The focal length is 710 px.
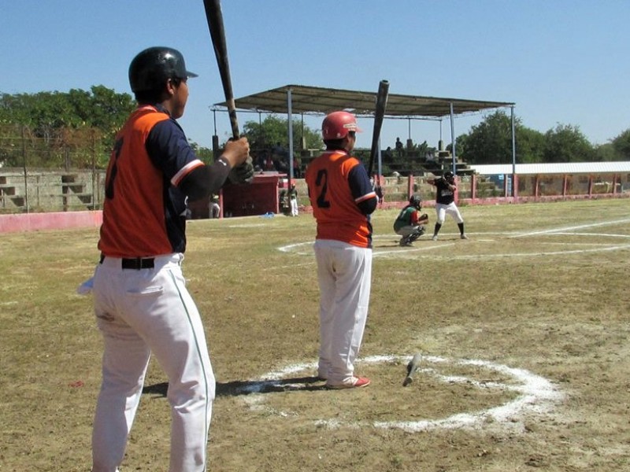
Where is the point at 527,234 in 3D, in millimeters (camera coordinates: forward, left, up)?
(18375, -5498, 31)

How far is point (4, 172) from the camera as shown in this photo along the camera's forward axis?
103 feet

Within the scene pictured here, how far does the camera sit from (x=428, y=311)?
862cm

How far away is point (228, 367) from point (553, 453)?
3184 millimetres

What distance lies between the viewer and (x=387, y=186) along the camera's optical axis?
1708 inches

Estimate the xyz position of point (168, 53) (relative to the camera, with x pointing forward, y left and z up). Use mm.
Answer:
(3492, 723, 898)

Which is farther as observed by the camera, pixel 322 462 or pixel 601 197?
pixel 601 197

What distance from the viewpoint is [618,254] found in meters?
13.2

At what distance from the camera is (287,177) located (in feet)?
128

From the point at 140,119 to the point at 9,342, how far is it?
17.5 ft

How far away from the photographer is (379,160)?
4097cm

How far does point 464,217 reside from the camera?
2884 centimetres

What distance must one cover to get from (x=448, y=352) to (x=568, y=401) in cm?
171

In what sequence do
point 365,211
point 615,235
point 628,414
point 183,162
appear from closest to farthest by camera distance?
1. point 183,162
2. point 628,414
3. point 365,211
4. point 615,235

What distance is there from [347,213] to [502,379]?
1842 millimetres

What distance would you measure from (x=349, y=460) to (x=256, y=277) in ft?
26.5

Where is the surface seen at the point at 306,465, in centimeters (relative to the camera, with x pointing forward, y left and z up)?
(410, 5, -133)

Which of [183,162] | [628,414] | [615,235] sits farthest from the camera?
[615,235]

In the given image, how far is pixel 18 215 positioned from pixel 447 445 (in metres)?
24.2

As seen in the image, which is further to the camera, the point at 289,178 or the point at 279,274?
the point at 289,178

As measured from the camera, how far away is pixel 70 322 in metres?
8.75

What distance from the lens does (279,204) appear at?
37.3 metres

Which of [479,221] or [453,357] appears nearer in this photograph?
[453,357]
